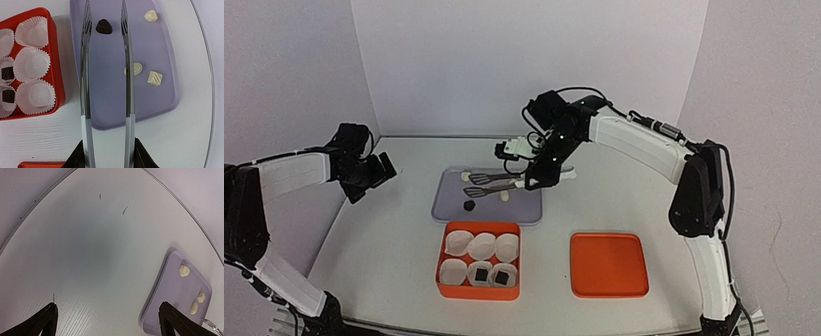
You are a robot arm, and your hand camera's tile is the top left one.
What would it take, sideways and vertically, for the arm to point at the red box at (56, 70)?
83 mm to the left, then 28 mm up.

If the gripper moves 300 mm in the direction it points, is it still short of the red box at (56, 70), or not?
No.

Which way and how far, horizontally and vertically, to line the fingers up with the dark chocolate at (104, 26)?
8 mm to the left, then 91 mm up.

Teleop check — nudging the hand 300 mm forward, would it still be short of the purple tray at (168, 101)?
No.

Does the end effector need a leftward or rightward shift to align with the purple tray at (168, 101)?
Right.

